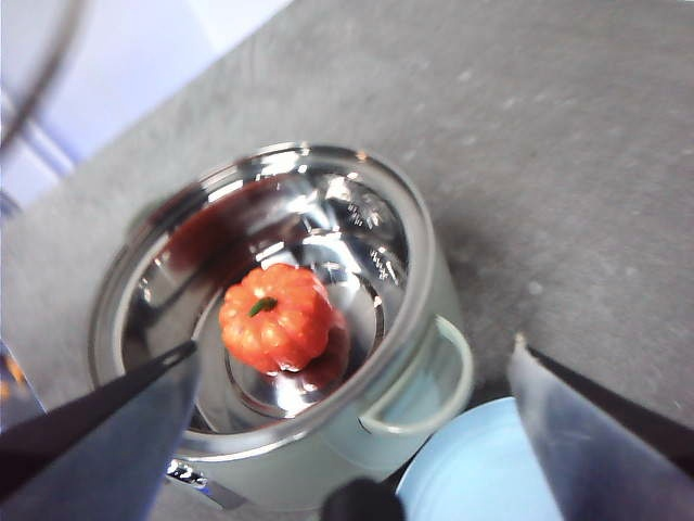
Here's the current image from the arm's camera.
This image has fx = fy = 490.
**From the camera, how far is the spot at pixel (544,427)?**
11.2 centimetres

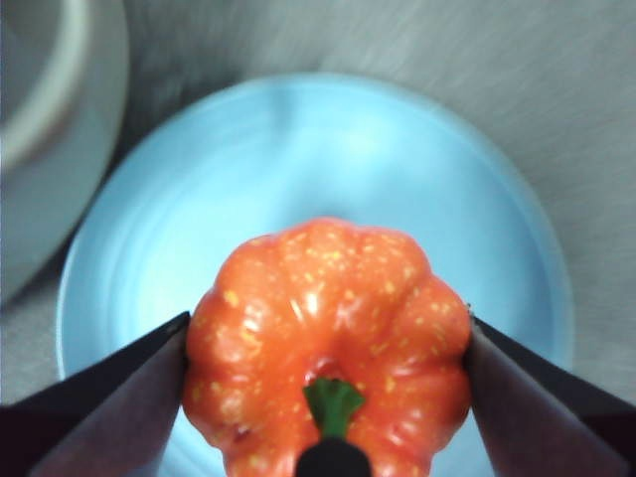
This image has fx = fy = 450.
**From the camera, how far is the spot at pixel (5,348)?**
19.5 centimetres

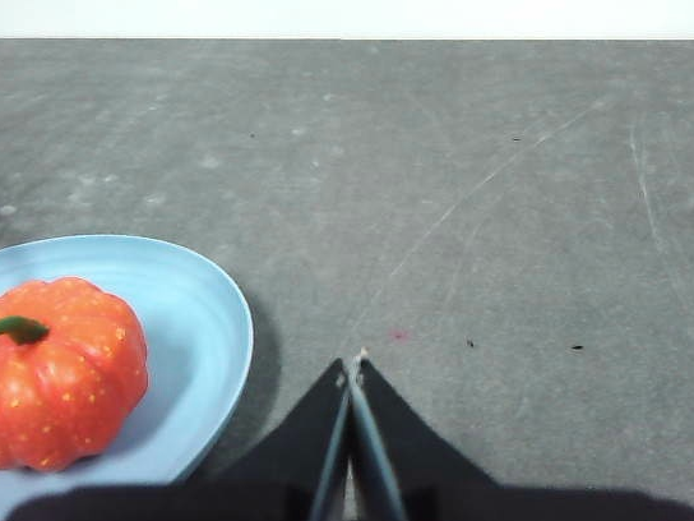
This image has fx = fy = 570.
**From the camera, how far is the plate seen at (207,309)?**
30.3 centimetres

